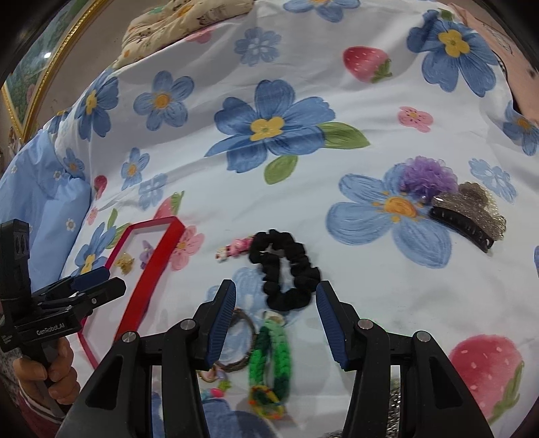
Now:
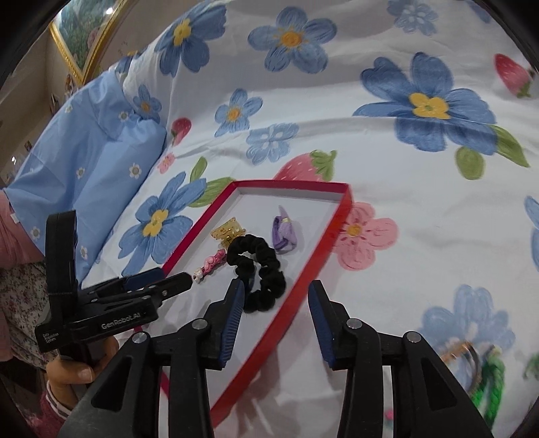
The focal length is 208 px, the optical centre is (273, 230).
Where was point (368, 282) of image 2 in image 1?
[182, 276]
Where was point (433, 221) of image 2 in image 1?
[228, 227]
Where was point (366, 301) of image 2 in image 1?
[179, 288]
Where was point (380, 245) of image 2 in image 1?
[192, 252]
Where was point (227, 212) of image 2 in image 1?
[127, 249]
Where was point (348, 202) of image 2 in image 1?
[179, 228]
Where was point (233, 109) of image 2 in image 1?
[131, 166]
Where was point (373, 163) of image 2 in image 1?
[203, 194]
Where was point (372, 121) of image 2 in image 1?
[212, 158]
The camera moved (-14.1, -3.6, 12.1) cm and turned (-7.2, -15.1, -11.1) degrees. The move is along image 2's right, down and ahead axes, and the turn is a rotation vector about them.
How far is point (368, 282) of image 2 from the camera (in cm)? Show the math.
Match in image 1: (182, 276)
Lens distortion: too large to triangulate
Estimated depth ~ 16.5 cm
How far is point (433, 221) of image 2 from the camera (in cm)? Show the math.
Match in image 1: (228, 227)
Lens distortion: too large to triangulate
Estimated depth ~ 16.1 cm
